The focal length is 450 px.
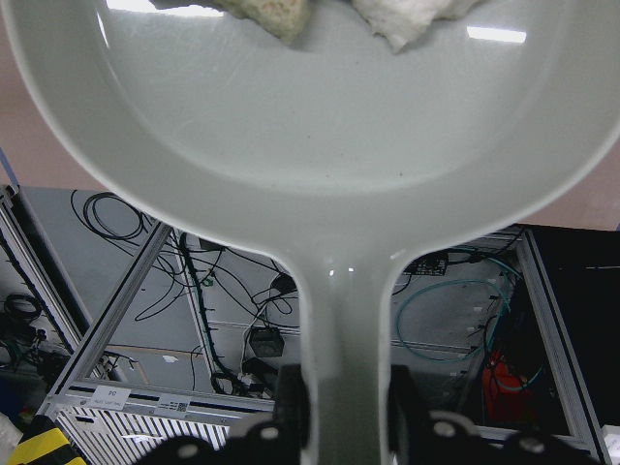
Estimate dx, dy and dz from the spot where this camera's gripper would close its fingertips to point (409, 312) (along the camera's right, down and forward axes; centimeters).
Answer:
(34.7, 23.7, 150.2)

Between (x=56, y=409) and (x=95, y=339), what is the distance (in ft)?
0.58

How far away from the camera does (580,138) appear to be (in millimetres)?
157

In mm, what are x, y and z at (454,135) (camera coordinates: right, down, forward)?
(62, -42, 196)

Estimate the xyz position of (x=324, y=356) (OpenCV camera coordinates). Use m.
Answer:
(0.004, 0.038, 0.140)

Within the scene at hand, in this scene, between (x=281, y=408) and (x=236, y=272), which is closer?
(x=281, y=408)

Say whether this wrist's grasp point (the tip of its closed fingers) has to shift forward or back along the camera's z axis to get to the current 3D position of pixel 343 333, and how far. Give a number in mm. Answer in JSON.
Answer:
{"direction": "back", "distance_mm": 19}

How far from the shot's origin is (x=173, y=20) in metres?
0.19

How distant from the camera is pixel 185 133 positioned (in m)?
0.20

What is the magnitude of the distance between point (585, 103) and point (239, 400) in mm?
956

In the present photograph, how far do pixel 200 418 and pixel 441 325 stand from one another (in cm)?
101.8

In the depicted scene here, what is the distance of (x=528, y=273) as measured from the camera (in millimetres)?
1299

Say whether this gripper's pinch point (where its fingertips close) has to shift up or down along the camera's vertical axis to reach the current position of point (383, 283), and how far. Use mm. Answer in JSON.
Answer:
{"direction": "up", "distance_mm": 41}

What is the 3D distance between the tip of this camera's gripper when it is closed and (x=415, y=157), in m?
0.10

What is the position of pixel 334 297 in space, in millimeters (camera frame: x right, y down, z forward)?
(7, 21, 145)

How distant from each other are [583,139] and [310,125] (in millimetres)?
106

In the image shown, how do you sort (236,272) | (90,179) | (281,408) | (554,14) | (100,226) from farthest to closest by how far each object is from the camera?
(100,226) > (236,272) > (90,179) > (554,14) > (281,408)

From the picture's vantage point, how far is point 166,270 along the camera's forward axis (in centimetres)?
169.6

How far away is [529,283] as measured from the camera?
1.27 meters

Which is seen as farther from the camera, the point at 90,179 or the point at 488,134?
the point at 90,179

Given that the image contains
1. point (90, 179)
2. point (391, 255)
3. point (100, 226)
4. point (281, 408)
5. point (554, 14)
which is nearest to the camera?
point (281, 408)

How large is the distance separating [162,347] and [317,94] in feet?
7.04

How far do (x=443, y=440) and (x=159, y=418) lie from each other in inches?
38.78

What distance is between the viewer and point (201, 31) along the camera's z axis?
0.620 ft

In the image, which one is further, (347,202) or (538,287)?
(538,287)

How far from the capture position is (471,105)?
0.20 meters

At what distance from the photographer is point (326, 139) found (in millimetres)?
200
